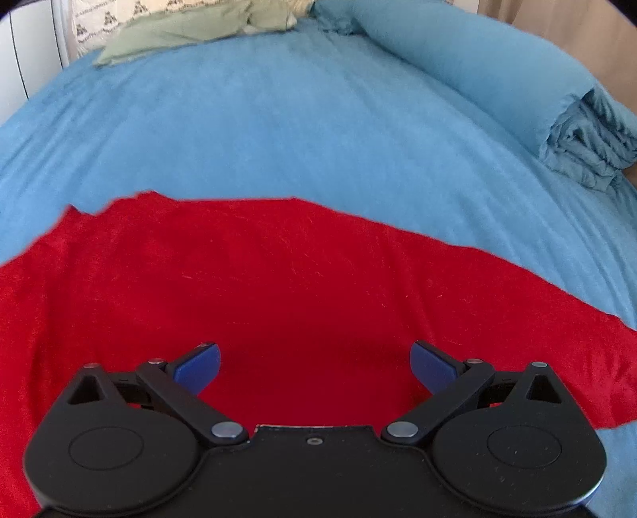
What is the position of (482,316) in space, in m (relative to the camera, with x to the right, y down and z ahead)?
(0.105, 0.027, 0.161)

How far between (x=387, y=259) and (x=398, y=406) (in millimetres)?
90

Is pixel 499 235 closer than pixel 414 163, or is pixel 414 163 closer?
pixel 499 235

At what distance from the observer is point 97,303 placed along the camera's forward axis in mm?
145

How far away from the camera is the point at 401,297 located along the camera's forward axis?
166 millimetres

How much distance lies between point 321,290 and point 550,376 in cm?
12.3

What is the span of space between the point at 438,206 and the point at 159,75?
0.545 metres

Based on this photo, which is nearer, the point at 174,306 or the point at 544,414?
the point at 544,414

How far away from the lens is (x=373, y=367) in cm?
13.9

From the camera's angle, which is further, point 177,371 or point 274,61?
point 274,61

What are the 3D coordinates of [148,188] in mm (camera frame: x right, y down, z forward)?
(-139, -70, 213)

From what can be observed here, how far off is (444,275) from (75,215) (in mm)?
294

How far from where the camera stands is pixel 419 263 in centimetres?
18.2

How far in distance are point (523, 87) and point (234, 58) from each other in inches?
20.47

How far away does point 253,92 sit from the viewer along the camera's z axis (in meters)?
0.341

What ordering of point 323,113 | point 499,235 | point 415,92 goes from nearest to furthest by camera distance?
point 499,235, point 323,113, point 415,92

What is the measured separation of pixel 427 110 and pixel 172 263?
0.362m

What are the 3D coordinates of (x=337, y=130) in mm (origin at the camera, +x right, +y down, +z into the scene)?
(24, -146, 281)

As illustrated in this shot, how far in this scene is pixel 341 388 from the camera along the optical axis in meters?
0.132

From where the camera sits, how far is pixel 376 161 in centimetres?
25.1

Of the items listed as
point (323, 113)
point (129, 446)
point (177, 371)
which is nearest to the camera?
point (129, 446)

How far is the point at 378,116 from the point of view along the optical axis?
31.3 cm

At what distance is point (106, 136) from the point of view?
274 millimetres
